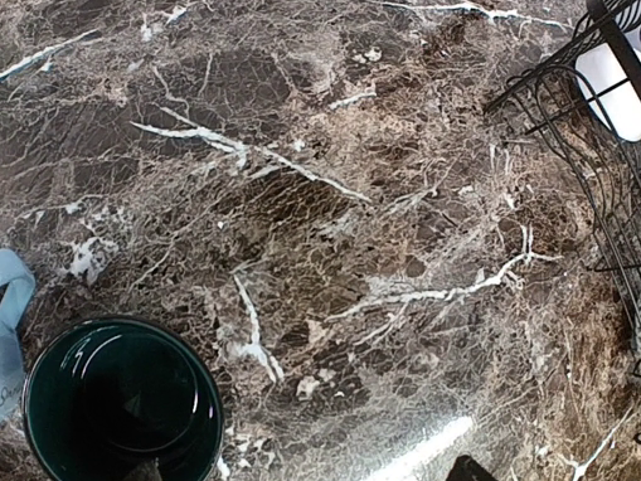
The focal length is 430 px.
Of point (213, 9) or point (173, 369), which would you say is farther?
point (213, 9)

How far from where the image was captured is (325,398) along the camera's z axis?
264mm

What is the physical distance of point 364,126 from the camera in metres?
0.31

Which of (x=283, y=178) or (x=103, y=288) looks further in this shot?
(x=283, y=178)

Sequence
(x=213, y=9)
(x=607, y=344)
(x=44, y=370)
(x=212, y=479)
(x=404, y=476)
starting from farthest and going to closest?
(x=607, y=344), (x=213, y=9), (x=404, y=476), (x=212, y=479), (x=44, y=370)

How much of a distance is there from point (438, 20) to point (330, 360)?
0.32m

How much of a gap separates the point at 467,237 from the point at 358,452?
0.580ft

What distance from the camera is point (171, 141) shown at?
0.872 feet

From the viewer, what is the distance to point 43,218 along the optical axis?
0.760 feet

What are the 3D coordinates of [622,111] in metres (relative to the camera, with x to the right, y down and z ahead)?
(0.311, -0.134, 0.357)

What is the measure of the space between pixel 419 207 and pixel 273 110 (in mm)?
126

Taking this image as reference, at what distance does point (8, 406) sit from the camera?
0.552ft

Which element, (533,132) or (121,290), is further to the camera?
(533,132)

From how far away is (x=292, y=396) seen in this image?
25.8cm

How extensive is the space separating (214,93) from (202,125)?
26mm

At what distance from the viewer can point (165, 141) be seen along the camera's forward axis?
0.868ft

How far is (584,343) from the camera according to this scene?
13.48 inches

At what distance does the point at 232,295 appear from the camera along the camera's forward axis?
260mm

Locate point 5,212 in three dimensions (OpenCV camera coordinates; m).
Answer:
(-0.200, -0.020, 0.224)

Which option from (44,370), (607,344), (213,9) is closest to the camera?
(44,370)

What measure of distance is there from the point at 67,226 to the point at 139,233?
0.156ft

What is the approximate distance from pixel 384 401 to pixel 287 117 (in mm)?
205

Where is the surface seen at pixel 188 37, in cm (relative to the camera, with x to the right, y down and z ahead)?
(-9.5, -15.0, 28.3)
